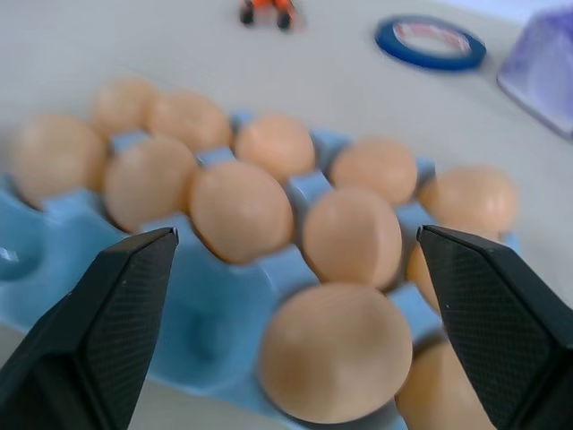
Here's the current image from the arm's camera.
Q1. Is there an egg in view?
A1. Yes

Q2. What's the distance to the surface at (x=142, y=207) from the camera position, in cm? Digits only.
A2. 16.7

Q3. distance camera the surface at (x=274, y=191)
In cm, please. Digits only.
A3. 16.8

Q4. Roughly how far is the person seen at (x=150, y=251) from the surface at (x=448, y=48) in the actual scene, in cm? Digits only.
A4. Person not visible

